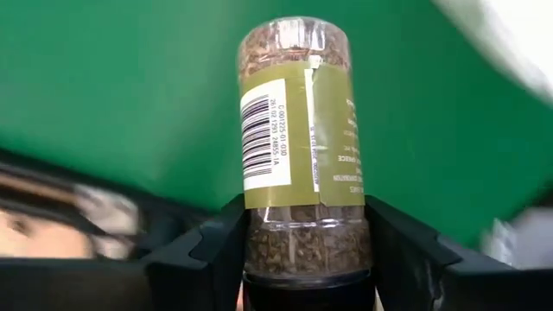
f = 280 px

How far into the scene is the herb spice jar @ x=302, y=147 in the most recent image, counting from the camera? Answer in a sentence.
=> The depth of the herb spice jar @ x=302, y=147 in the most recent image is 3.1 inches.
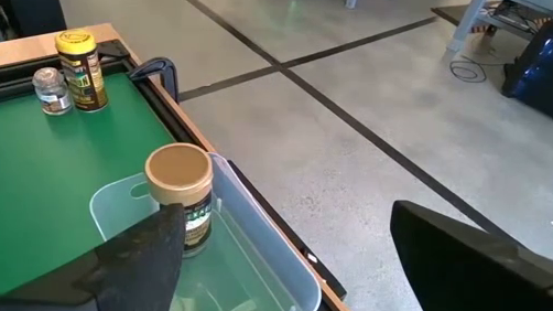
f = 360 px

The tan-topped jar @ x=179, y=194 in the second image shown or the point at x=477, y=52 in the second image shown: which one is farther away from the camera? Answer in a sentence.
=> Of the tan-topped jar @ x=179, y=194 in the second image shown and the point at x=477, y=52 in the second image shown, the one farther from the camera is the point at x=477, y=52 in the second image shown.
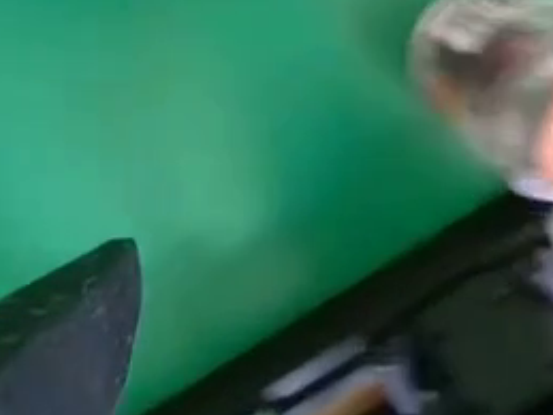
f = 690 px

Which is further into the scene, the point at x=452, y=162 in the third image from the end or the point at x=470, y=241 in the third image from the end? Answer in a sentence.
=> Of the point at x=452, y=162 in the third image from the end and the point at x=470, y=241 in the third image from the end, the more distant from the viewpoint is the point at x=470, y=241 in the third image from the end.
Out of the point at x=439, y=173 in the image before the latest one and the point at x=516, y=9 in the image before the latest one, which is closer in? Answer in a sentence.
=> Between the point at x=439, y=173 in the image before the latest one and the point at x=516, y=9 in the image before the latest one, the one more in the foreground is the point at x=439, y=173 in the image before the latest one.
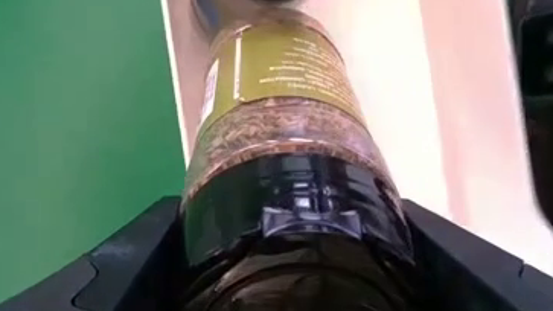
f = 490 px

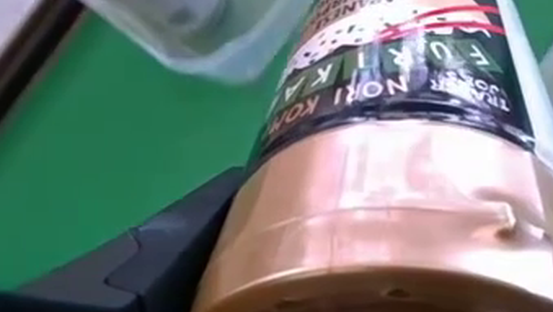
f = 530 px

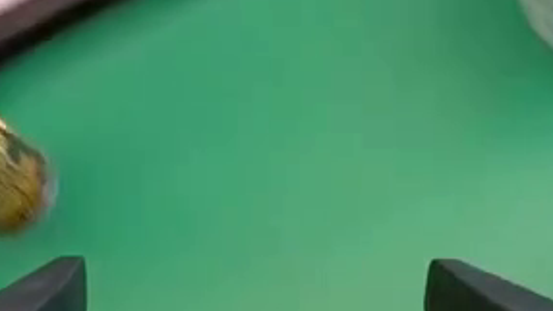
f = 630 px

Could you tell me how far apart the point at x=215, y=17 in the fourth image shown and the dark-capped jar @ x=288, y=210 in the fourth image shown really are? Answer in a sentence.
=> The point at x=215, y=17 in the fourth image shown and the dark-capped jar @ x=288, y=210 in the fourth image shown sit about 3.7 inches from each other.
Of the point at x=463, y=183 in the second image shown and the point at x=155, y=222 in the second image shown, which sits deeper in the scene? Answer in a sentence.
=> As for the point at x=463, y=183 in the second image shown and the point at x=155, y=222 in the second image shown, the farther away is the point at x=463, y=183 in the second image shown.
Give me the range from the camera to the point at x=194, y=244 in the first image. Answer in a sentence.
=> Measured from the camera, the point at x=194, y=244 in the first image is 2.6 inches away.
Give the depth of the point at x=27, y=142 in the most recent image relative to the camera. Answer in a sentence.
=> The camera is separated from the point at x=27, y=142 in the most recent image by 11.2 inches.
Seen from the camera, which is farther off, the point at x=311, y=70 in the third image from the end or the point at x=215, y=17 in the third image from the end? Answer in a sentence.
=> Checking the point at x=311, y=70 in the third image from the end against the point at x=215, y=17 in the third image from the end, the farther from the camera turns out to be the point at x=215, y=17 in the third image from the end.
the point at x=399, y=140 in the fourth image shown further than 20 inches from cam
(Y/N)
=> N.
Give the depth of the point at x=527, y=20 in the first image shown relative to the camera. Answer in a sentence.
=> The point at x=527, y=20 in the first image shown appears at a camera distance of 7.9 inches.
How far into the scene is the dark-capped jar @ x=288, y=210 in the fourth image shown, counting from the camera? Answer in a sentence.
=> The dark-capped jar @ x=288, y=210 in the fourth image shown is at a depth of 2.9 inches.
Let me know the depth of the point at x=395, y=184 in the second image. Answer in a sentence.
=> As far as I can tell, the point at x=395, y=184 in the second image is 65.3 inches from the camera.
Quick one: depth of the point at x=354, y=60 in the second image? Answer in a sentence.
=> The range from the camera to the point at x=354, y=60 in the second image is 95.3 inches.
